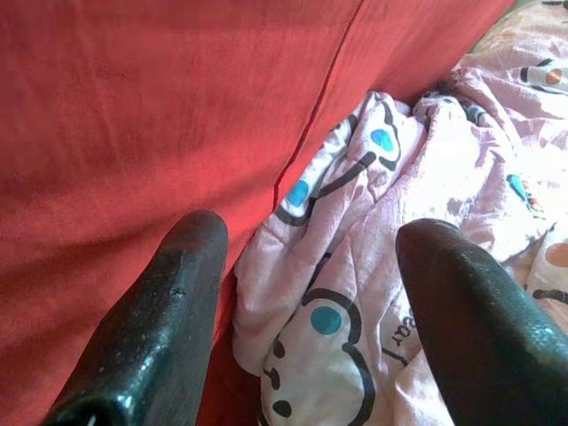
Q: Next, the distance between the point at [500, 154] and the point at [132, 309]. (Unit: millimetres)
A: It comes to 454 millimetres.
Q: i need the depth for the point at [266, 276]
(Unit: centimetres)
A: Roughly 33.1 centimetres.
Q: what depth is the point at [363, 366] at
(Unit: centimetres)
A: The depth is 32.3 centimetres.
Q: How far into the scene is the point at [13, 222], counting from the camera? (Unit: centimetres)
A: About 7.4 centimetres.
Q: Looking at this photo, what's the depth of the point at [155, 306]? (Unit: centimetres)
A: Estimated at 6.3 centimetres.
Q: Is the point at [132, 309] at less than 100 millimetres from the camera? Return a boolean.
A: True
